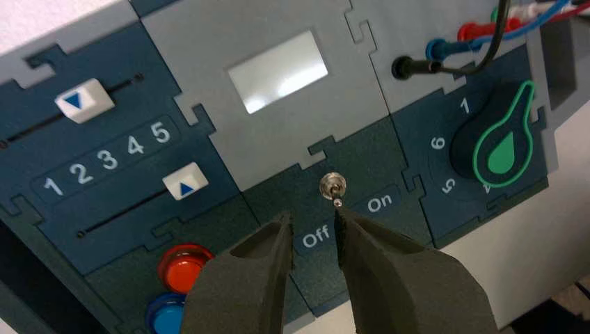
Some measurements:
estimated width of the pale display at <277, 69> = 1.0 in.
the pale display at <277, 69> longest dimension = 1.9 in.
